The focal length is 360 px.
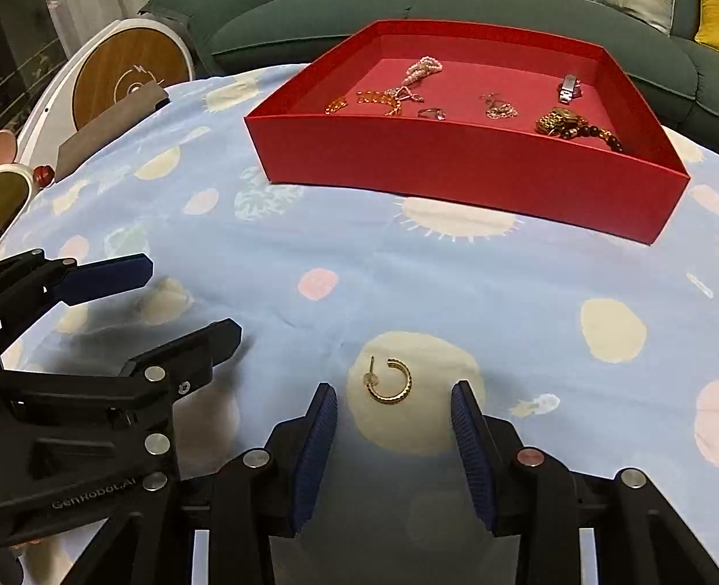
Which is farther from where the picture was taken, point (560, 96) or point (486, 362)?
point (560, 96)

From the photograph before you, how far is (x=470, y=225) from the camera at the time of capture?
0.172m

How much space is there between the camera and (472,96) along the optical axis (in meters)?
0.258

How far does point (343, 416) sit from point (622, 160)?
16.3 cm

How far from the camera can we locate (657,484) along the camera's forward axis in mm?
85

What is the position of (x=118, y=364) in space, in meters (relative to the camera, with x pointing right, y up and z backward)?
(-0.135, -0.038, -0.161)

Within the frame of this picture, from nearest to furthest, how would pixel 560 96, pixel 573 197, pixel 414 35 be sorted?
1. pixel 573 197
2. pixel 560 96
3. pixel 414 35

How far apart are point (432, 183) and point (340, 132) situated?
55 mm

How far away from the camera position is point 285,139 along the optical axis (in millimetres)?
185

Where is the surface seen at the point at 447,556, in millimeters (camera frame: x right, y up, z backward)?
(28, -89, -93)

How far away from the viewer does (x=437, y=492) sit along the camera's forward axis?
4.20 inches

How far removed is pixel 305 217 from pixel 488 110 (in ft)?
0.556

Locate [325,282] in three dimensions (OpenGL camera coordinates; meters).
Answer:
(-0.016, 0.005, -0.168)

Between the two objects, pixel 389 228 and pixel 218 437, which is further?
pixel 389 228

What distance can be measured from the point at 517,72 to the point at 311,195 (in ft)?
0.853

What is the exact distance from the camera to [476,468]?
0.270ft

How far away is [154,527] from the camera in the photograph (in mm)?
52

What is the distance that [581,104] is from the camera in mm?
238

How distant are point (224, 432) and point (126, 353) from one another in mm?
84

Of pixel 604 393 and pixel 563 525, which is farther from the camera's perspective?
pixel 604 393

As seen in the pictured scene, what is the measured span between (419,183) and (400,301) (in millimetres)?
69

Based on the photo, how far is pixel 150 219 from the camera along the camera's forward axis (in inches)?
9.15

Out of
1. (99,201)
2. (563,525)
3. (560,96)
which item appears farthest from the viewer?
(99,201)
